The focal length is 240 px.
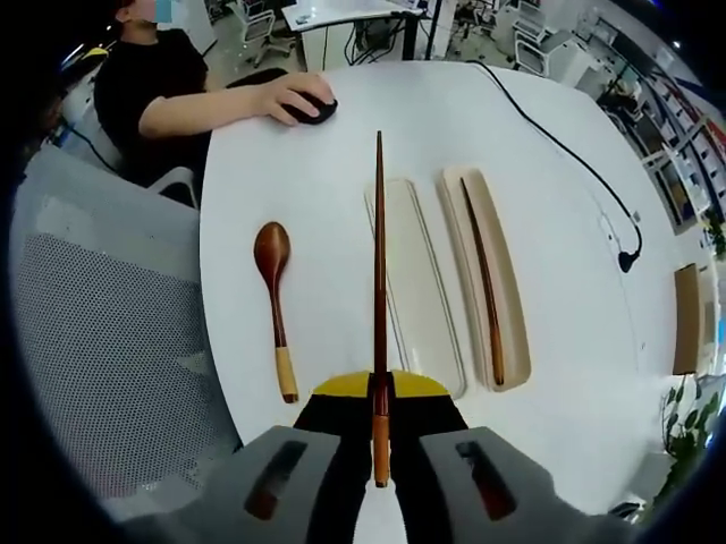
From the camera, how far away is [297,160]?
0.274m

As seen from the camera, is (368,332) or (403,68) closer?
(368,332)

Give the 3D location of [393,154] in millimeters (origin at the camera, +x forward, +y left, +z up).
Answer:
(278, -22, 139)

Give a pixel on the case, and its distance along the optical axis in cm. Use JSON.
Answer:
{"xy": [488, 283], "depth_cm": 22.3}

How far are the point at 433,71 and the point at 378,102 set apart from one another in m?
0.184

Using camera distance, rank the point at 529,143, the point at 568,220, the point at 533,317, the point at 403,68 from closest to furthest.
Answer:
the point at 533,317, the point at 568,220, the point at 529,143, the point at 403,68

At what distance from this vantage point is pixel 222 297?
0.220 metres

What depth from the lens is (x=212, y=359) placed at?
0.217 m

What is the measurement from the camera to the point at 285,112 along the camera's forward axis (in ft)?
0.902

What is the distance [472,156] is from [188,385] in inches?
17.49

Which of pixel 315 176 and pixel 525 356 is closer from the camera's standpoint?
pixel 525 356

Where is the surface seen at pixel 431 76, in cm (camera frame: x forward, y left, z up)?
(35.1, -10.9, 36.7)

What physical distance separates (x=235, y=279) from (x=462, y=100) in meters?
0.441

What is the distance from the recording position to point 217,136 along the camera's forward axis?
0.298 meters

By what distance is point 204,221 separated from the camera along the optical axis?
24.8 centimetres

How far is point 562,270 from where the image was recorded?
238mm

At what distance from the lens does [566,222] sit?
0.851 ft

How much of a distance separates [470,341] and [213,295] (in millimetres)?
273
